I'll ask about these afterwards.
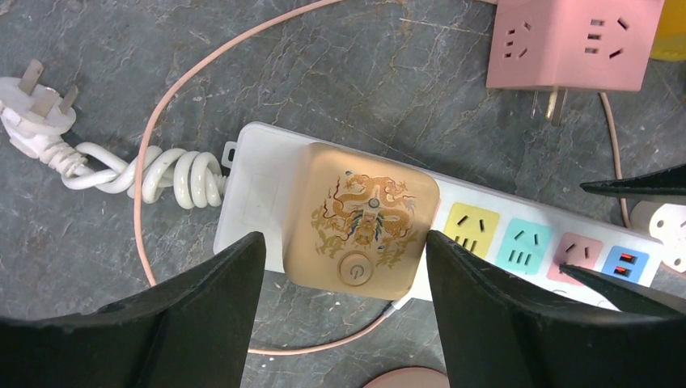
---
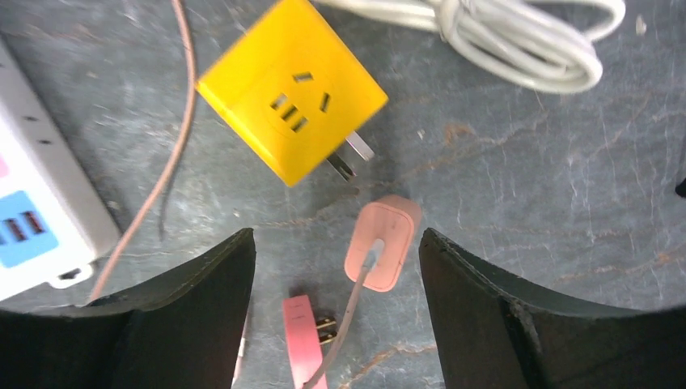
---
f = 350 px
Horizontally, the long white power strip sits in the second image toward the left.
